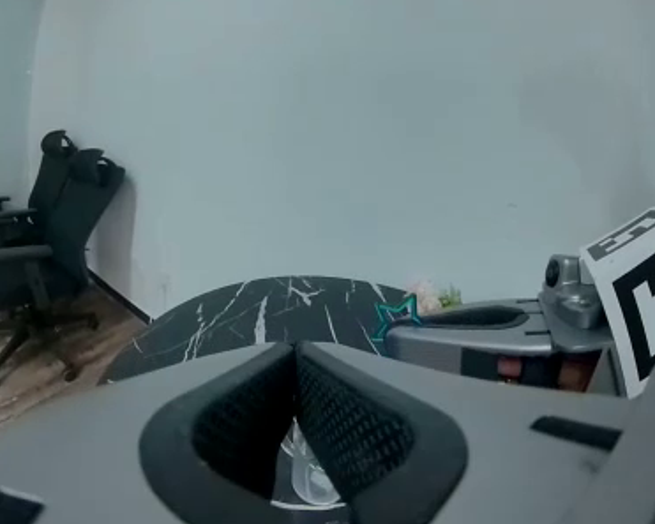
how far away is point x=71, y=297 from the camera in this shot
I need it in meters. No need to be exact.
approximately 0.95 meters
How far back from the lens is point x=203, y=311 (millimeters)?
approximately 509 millimeters
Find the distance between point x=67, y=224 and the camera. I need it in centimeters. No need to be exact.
approximately 97 centimeters
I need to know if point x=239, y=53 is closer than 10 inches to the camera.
no
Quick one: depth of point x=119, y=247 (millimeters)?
approximately 1228 millimeters
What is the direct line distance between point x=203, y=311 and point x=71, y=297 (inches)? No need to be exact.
approximately 41 inches
